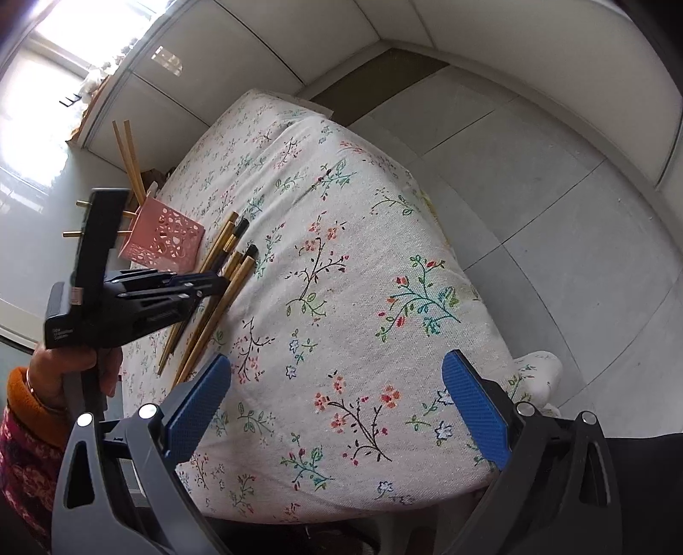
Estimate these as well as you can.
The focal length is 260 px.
Operator: How far from the camera would you say the basket near column 164, row 240 is?
A. 70.0 centimetres
B. 27.7 centimetres
C. 111.1 centimetres
D. 44.1 centimetres
Robot: B
Operator: Let me know the depth of the cloth-covered table near column 363, row 255.
A. 10.9 centimetres
B. 16.6 centimetres
C. 7.2 centimetres
D. 4.7 centimetres
Robot: B
Operator: Measure how far the cloth-covered table near column 363, row 255 and the basket near column 164, row 240 are from each other.
A. 40.4 centimetres
B. 26.2 centimetres
Robot: B
Operator: Depth reading at the spot at pixel column 488, row 80?
A. 50.1 centimetres
B. 26.3 centimetres
Robot: A
Operator: camera to the spot at pixel column 504, row 261 distance pls
A. 39.3 centimetres
B. 60.3 centimetres
Robot: A
Operator: Quick one: depth of the spot at pixel column 295, row 271?
A. 11.1 centimetres
B. 6.2 centimetres
C. 35.6 centimetres
D. 19.9 centimetres
Robot: D
Operator: Camera distance of the spot at pixel column 458, row 106?
A. 16.1 centimetres
B. 53.6 centimetres
C. 29.4 centimetres
D. 8.8 centimetres
Robot: B
Operator: Can you estimate how far the spot at pixel column 488, row 80 is from the spot at pixel column 458, row 106?
A. 26.2 centimetres
B. 16.8 centimetres
C. 10.8 centimetres
Robot: B
